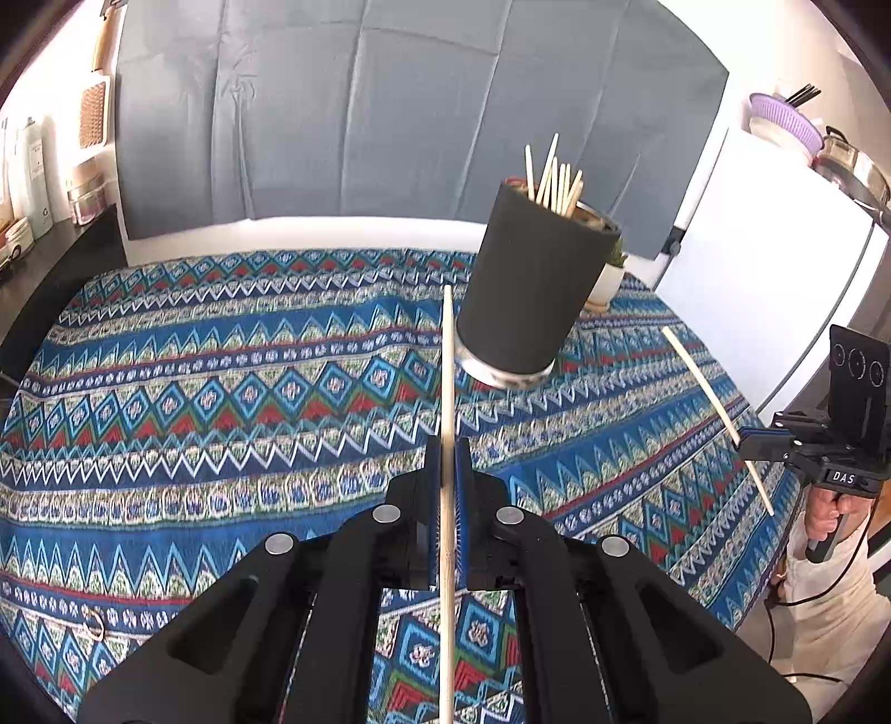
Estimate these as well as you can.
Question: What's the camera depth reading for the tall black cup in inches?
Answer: 9.4

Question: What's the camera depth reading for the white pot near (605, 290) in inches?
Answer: 17.8

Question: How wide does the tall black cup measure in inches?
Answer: 3.9

